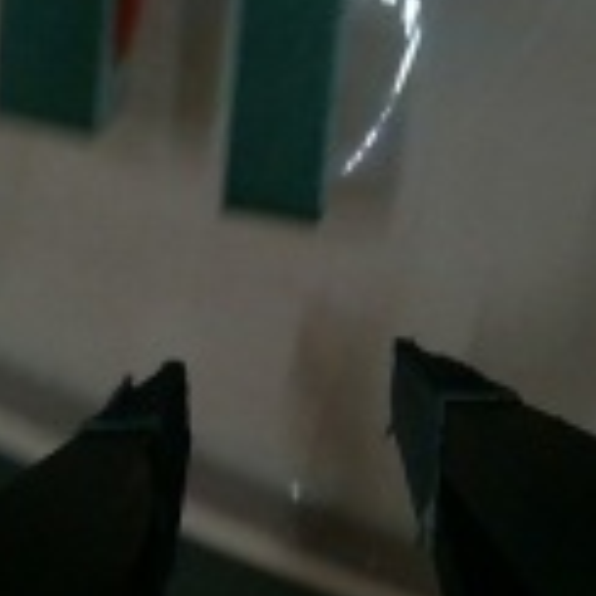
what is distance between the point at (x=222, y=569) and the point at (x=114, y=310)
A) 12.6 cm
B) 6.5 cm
B
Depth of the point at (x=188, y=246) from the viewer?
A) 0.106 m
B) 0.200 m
B
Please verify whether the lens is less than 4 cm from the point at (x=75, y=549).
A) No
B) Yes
A
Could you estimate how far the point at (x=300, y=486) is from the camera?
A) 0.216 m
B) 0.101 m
A
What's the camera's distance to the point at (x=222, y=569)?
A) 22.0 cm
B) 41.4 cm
A
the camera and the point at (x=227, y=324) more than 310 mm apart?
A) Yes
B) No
B
